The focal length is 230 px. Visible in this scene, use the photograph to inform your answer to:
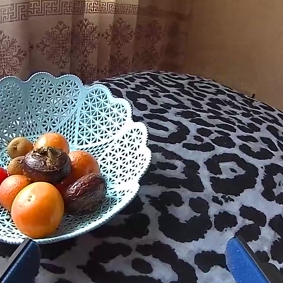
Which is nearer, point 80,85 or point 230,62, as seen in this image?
point 80,85

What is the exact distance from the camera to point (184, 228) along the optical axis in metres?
0.199

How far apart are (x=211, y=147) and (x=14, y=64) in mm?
529

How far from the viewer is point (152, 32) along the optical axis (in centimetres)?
124.1

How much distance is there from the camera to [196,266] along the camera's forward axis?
0.168 metres

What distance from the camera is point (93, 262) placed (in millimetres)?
160

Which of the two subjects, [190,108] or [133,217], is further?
[190,108]

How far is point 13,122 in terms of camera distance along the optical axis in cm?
25.5

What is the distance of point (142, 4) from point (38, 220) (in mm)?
1154

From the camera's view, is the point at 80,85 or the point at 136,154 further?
the point at 80,85

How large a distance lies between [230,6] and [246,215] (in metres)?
1.584

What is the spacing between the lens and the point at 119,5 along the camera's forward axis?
0.881 meters

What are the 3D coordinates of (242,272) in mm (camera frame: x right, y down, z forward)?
(46, 57, 85)

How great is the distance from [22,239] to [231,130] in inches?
12.94

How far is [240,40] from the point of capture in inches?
55.24

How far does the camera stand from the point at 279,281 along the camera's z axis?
6.4 centimetres

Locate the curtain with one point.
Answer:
[74, 18]

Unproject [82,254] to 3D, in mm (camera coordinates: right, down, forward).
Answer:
(-46, 88, 164)
